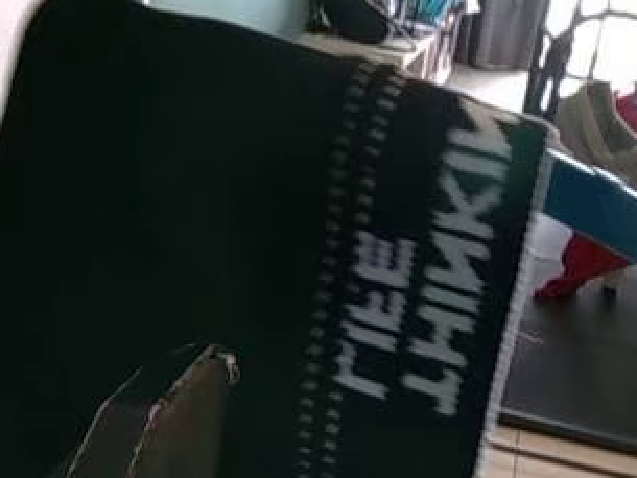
What's the depth to pixel (x=397, y=378)?
Answer:
It's about 13.2 centimetres away.
Distance of pixel (x=203, y=474) from the lens?
Answer:
It's 9.4 centimetres away.
What's the straight distance from pixel (x=399, y=209) over to pixel (x=397, y=378)?
Answer:
2.7 centimetres or so.
In three-dimensional space, how far apart are pixel (x=368, y=251) and pixel (x=203, y=474)?
Answer:
About 4.8 centimetres.
what depth is pixel (x=529, y=199) at
Answer:
Around 12.3 centimetres.
Now find how far pixel (x=324, y=138) is from pixel (x=529, y=199).
Answer:
I'd say 3.2 centimetres.
What's the range from the camera to pixel (x=399, y=209)?
Answer:
Roughly 12.7 centimetres.
